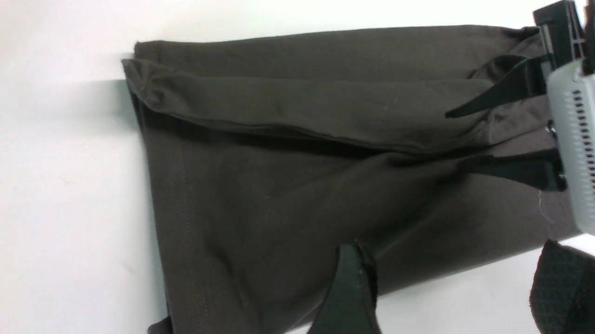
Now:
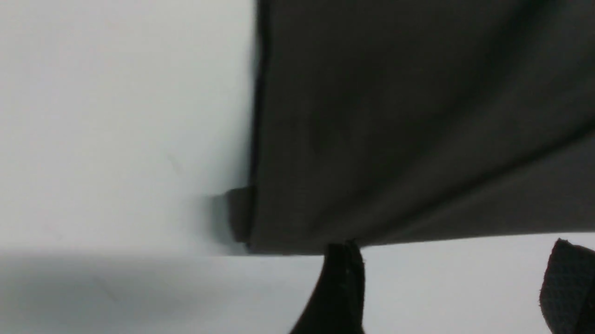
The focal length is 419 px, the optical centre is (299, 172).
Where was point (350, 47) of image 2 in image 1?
[240, 145]
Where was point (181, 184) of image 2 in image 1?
[138, 274]
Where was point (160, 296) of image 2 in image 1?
out of view
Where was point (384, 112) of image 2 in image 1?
[277, 182]
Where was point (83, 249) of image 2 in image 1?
out of view
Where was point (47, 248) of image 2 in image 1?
out of view
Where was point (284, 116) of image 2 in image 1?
[204, 204]
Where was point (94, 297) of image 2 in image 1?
out of view
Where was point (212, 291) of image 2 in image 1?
out of view
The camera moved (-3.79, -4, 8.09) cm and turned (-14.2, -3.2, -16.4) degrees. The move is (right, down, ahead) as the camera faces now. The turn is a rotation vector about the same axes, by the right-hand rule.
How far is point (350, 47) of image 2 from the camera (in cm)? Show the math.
Match in image 1: (240, 145)
Lens distortion: small
Without the rotation = (240, 145) rotated by (14.2, 3.2, 16.4) degrees = (287, 25)
Disparity in x = 287 - 350 = -63 px
Pixels from centre = 287 - 299 = -12 px
Depth = (focal length * move right - pixels from centre * move ahead) / disparity = (419 * (-3.79) - (-12) * 8.09) / (-63) = (-1588.01 - (-97.08)) / (-63) = -1490.93 / (-63) = 23.7 cm
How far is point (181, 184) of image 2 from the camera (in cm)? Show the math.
Match in image 1: (138, 274)
Lens distortion: small
Without the rotation = (138, 274) rotated by (14.2, 3.2, 16.4) degrees = (160, 124)
Disparity in y = 124 - 184 = -60 px
Pixels from centre = 124 - 172 = -48 px
Depth = (focal length * move down - pixels from centre * move ahead) / disparity = (419 * (-4) - (-48) * 8.09) / (-60) = (-1676 - (-388.32)) / (-60) = -1287.68 / (-60) = 21.5 cm
